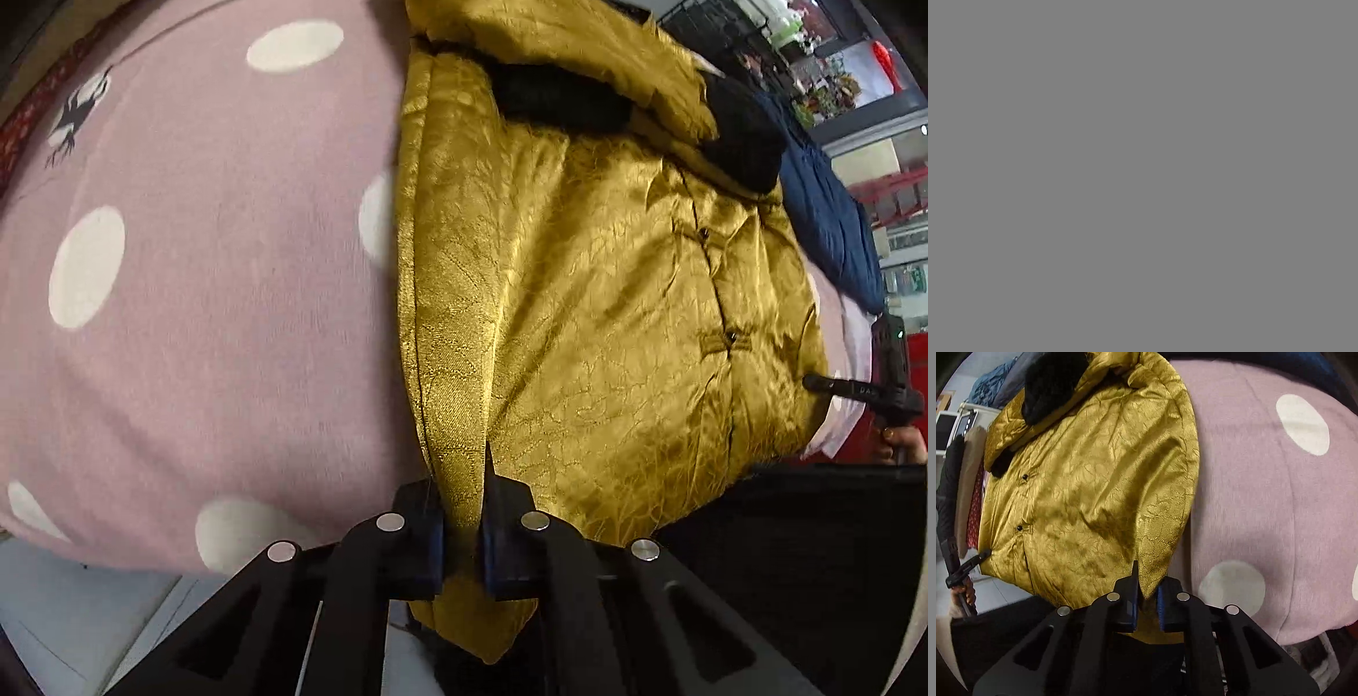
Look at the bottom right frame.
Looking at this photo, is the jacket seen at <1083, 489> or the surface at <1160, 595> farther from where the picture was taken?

the jacket seen at <1083, 489>

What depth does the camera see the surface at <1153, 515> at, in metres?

roughly 0.102 m

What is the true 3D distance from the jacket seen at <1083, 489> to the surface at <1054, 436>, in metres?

roughly 0.127 m

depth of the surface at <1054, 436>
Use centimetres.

roughly 19.0 cm

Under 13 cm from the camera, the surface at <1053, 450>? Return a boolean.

false

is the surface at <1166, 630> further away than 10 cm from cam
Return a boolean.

false

